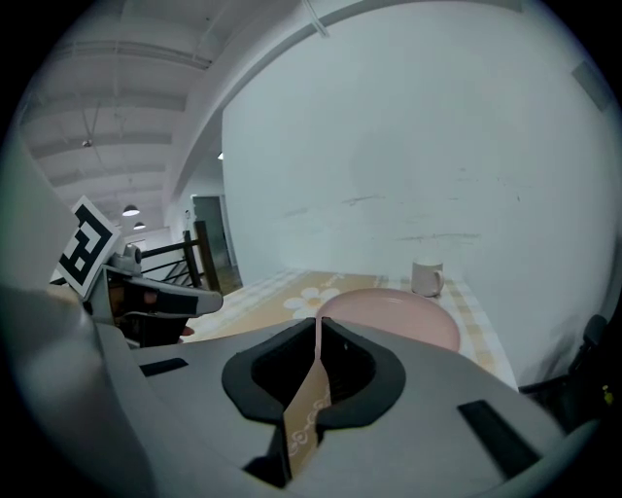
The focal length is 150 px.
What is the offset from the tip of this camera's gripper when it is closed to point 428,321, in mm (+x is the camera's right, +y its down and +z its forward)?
(211, 84, 107)

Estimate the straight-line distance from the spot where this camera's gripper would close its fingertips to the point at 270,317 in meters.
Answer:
0.31

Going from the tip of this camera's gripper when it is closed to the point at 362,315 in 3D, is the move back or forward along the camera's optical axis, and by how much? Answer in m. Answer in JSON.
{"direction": "forward", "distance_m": 0.170}

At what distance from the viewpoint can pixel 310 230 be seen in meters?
0.65

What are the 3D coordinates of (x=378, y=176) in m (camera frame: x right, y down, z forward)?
(0.213, -0.241, 0.456)

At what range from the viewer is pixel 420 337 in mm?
198

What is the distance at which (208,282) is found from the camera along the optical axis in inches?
73.70

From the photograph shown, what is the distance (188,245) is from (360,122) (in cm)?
237.9

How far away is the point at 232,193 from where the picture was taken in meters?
0.97

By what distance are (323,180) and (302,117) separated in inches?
13.22

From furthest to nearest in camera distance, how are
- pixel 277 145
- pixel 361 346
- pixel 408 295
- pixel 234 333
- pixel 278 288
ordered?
pixel 277 145 → pixel 278 288 → pixel 234 333 → pixel 408 295 → pixel 361 346

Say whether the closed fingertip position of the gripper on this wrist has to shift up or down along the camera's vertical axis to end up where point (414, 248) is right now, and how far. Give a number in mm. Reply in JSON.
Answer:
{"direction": "up", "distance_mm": 47}

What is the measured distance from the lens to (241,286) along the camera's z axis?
2.82 m

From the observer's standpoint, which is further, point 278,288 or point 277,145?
point 277,145

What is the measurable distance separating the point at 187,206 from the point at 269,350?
5259mm

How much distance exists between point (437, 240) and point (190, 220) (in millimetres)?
5279

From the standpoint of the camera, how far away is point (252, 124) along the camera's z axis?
2.375 ft

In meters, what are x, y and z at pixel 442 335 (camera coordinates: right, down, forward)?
(0.206, 0.144, 0.174)

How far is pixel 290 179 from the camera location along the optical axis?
65.6cm

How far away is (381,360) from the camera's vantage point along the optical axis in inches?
2.12

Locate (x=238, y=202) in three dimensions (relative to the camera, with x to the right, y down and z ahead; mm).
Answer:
(-547, -309, 939)

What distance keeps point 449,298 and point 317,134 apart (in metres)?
0.73

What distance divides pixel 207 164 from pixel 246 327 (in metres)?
5.42

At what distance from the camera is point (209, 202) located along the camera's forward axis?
158.39 inches

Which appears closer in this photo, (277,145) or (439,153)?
(439,153)

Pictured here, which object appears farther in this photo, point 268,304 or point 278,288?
point 278,288

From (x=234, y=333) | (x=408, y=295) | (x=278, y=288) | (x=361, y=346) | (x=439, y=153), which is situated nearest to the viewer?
(x=361, y=346)
